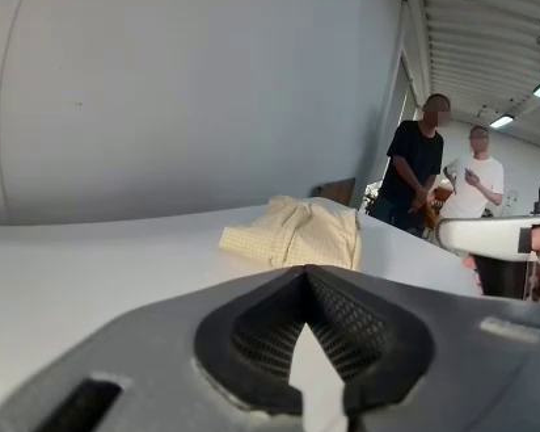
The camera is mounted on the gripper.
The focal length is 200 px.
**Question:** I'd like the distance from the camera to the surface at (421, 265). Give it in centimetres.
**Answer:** 35.9 centimetres

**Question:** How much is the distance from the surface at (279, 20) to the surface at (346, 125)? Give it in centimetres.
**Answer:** 67.5 centimetres

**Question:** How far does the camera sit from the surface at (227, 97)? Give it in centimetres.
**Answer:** 44.4 centimetres

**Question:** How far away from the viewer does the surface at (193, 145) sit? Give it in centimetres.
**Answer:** 44.7 centimetres

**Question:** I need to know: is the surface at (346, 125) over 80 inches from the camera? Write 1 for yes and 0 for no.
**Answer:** 0

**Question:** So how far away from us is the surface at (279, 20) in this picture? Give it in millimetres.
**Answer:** 403 millimetres

